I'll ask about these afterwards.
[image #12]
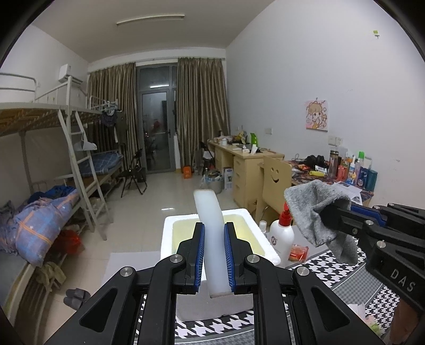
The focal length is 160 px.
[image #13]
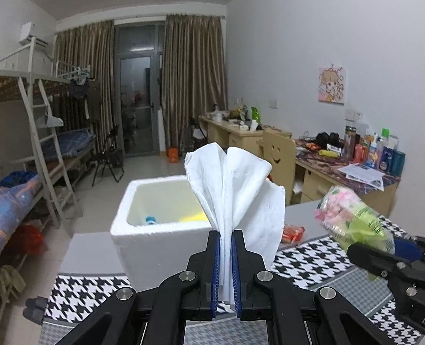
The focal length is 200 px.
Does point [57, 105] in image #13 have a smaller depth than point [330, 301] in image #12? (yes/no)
no
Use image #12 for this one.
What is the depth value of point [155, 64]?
approximately 2814mm
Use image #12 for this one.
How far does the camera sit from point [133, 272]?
approximately 65mm
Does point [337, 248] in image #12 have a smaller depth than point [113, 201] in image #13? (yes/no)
yes
